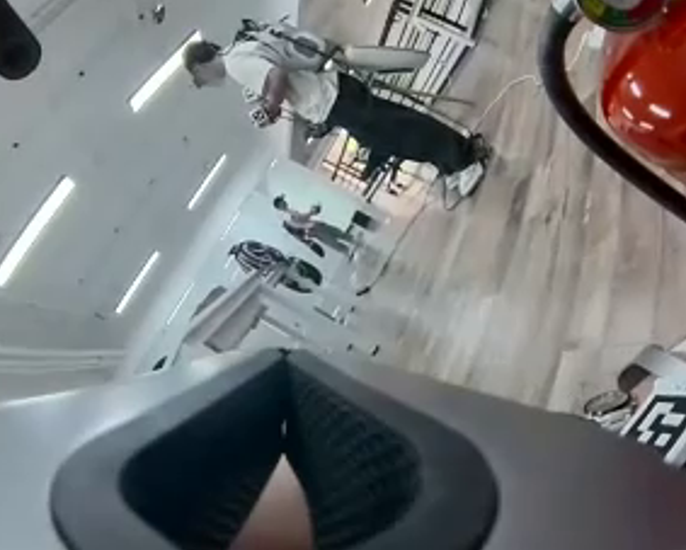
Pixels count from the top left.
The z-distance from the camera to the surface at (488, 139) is 1.6 meters.
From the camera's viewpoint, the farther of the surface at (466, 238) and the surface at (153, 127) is the surface at (153, 127).
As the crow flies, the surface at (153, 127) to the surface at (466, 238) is 4.8 meters.
